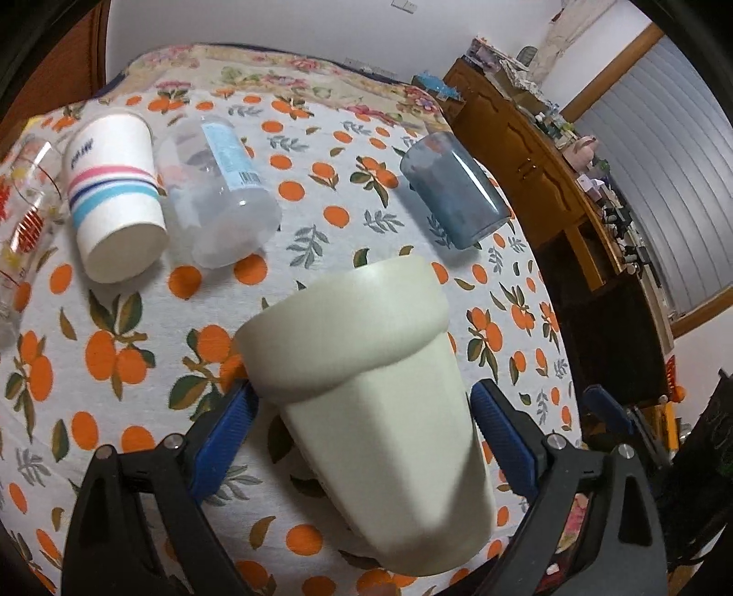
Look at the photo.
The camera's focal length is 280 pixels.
straight-line distance the point at 188,221 to the tilted cream ribbed plastic cup @ 366,380	11.7 centimeters.
straight-line distance the point at 387,446 to the point at 379,174	23.9 centimeters.
straight-line distance the point at 376,333 to the point at 389,515	7.1 centimeters.
straight-line distance the point at 524,190 to the point at 175,306	154.7 centimeters.
closer to viewer the point at 188,221 vs the tilted cream ribbed plastic cup @ 366,380	The tilted cream ribbed plastic cup @ 366,380.
the point at 175,306 distance from lens	13.1 centimeters.
the point at 387,446 distance from lens	8.4 centimeters.
the point at 376,333 range from camera	8.5 centimeters.
